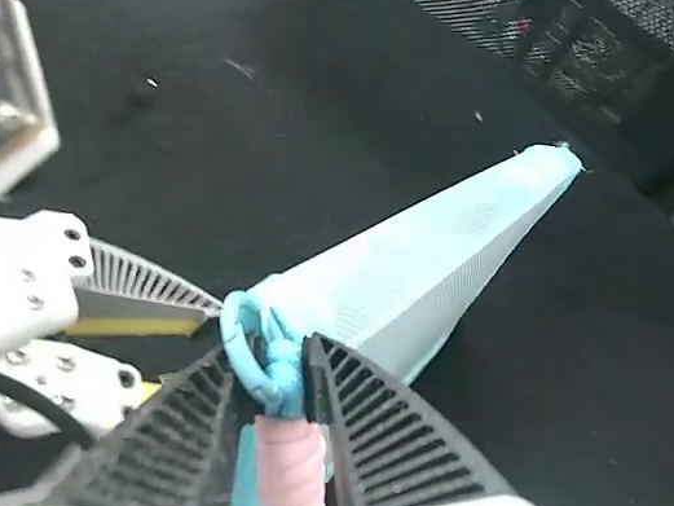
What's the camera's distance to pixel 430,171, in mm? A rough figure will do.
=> 387mm
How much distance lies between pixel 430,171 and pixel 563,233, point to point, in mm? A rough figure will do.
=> 94mm
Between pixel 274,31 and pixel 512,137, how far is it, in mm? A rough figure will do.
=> 185mm
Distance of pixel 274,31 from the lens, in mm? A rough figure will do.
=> 417mm
